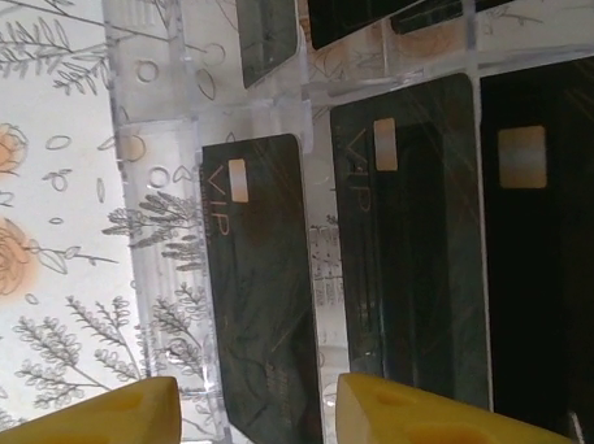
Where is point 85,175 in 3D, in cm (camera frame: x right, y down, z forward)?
(-7.4, -1.6, 17.1)

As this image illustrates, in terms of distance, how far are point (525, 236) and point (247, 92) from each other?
4.18 inches

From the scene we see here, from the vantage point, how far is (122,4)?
6.51 inches

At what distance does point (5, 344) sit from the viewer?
175 millimetres

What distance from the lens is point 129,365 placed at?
182 mm

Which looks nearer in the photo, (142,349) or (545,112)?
(545,112)

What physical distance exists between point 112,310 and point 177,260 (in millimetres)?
30

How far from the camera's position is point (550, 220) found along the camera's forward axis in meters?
0.093

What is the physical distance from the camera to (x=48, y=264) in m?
0.174

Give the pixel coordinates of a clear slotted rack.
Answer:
(160, 220)

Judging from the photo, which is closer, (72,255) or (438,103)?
(438,103)

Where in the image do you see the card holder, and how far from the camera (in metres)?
(177, 296), 0.180 metres

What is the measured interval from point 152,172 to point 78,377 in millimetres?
80

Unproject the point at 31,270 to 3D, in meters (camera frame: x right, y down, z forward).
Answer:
(-0.094, 0.017, 0.173)

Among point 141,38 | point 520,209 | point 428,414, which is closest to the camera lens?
point 428,414

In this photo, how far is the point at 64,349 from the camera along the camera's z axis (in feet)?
0.585

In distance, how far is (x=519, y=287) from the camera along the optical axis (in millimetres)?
100

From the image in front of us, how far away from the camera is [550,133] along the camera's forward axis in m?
0.091

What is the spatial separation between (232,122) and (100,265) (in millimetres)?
69
